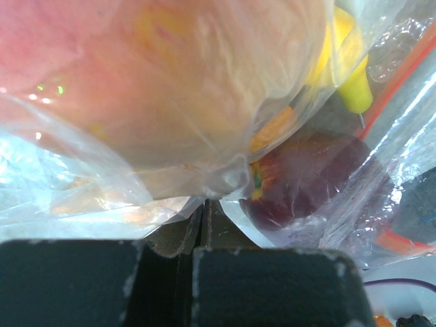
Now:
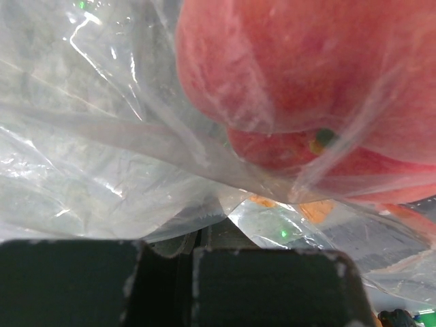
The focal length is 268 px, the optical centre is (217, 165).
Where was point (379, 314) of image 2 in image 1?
[396, 322]
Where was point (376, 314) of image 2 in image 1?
[393, 322]
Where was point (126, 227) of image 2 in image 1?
hidden
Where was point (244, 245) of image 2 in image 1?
on the gripper
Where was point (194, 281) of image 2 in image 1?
on the gripper
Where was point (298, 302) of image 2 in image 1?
on the gripper
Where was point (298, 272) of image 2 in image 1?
on the gripper
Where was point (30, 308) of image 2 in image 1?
on the gripper
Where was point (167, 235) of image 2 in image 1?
on the gripper
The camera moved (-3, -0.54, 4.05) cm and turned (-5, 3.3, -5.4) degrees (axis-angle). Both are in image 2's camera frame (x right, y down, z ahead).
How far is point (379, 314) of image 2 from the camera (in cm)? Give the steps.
In image 1: (396, 322)
Lens distortion: small
With the camera's turn undone = (396, 322) rotated by (5, -3.3, 5.4) degrees = (354, 301)
Shift in x = 354 - 379 = -25 px
Pixels from centre = 354 - 217 = 137 px
Depth = (focal length * move right - pixels from centre * move ahead) / shift = (268 * (-3) - 137 * 4.05) / (-25) = (-804 - 554.85) / (-25) = -1358.85 / (-25) = 54.4 cm
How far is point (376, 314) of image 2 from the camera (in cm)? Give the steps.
In image 1: (393, 322)
Lens distortion: small
With the camera's turn undone = (393, 322) rotated by (5, -3.3, 5.4) degrees = (351, 301)
Shift in x = 351 - 376 = -25 px
Pixels from centre = 351 - 217 = 134 px
Depth = (focal length * move right - pixels from centre * move ahead) / shift = (268 * (-3) - 134 * 4.05) / (-25) = (-804 - 542.7) / (-25) = -1346.7 / (-25) = 53.9 cm
